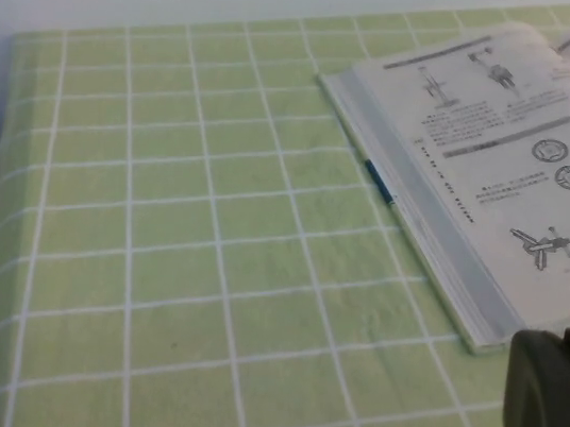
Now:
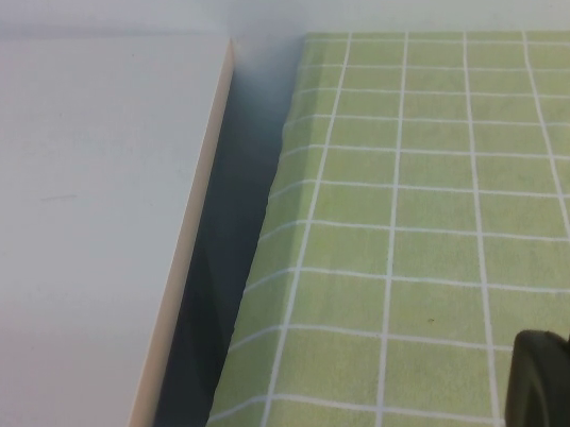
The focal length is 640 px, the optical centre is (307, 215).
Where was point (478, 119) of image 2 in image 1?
[209, 119]
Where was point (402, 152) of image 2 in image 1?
[134, 163]
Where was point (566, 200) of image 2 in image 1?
[295, 195]
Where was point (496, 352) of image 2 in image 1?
[239, 365]
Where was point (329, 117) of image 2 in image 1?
[49, 131]
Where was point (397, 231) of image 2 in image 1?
[133, 252]
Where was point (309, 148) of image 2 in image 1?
[29, 170]
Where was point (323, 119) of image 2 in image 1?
[43, 134]
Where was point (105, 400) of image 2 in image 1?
out of view
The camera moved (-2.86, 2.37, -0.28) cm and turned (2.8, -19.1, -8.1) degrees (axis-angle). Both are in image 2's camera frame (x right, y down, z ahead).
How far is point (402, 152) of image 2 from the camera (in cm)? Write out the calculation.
Same point in image 1: (134, 163)
Lens distortion: small
Corrected for the turn = (134, 163) rotated by (-2.8, 19.1, 8.1) degrees = (358, 188)
Disparity in x = 358 - 402 = -44 px
Pixels from centre = 358 - 307 = 51 px
Depth = (focal length × move right - pixels from centre × move ahead) / disparity = (640 × (-2.86) - 51 × (-0.28)) / (-44) = (-1830.4 - (-14.28)) / (-44) = -1816.12 / (-44) = 41.3 cm
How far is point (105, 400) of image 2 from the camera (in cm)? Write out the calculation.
Same point in image 1: out of view, so can't triangulate
Depth by eye ≈ 28.2 cm
